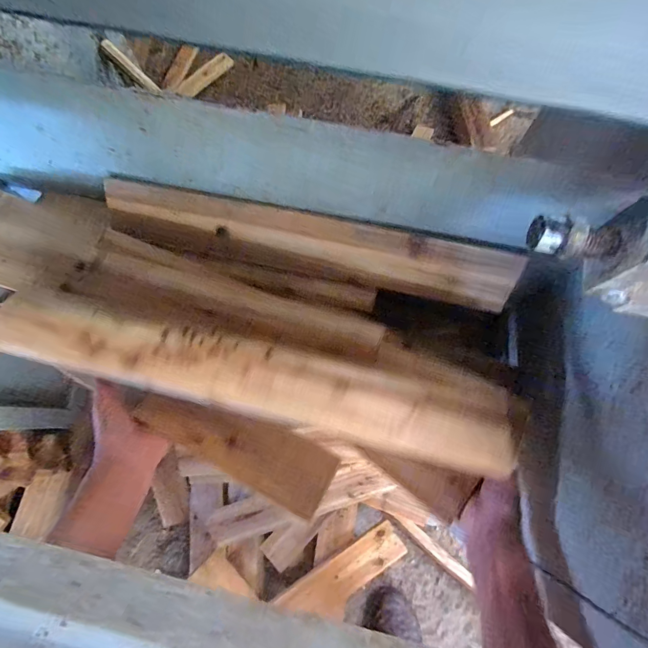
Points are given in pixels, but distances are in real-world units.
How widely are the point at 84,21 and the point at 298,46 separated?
817mm

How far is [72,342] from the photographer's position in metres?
0.357

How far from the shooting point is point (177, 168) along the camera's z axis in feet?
1.374

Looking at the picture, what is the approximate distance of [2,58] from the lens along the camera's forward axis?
49.3 centimetres

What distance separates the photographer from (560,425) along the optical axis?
381mm

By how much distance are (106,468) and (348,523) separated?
54.2cm

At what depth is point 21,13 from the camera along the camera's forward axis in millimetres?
494

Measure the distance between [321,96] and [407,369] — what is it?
106.3 cm

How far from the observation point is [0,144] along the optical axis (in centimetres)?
51.2

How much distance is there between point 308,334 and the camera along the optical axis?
1.259ft

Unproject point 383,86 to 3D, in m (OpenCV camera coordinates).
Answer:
(0.178, -0.712, 1.099)

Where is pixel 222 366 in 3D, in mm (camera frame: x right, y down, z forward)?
(-97, 41, 351)

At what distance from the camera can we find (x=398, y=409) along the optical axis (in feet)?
1.082

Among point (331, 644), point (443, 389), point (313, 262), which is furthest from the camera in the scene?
point (313, 262)

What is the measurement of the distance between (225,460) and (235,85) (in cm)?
110.6

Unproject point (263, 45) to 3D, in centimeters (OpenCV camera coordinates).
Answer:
(-18.4, -85.0, 111.8)

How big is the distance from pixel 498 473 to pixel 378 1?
4.967ft

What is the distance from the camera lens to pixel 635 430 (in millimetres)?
288

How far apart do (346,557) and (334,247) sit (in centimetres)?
62.4

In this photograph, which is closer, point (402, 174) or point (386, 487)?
point (402, 174)

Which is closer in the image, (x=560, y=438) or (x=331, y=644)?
(x=331, y=644)

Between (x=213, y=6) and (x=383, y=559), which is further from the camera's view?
(x=213, y=6)

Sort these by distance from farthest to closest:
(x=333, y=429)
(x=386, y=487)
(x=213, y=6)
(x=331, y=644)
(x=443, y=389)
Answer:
(x=213, y=6) → (x=386, y=487) → (x=443, y=389) → (x=333, y=429) → (x=331, y=644)
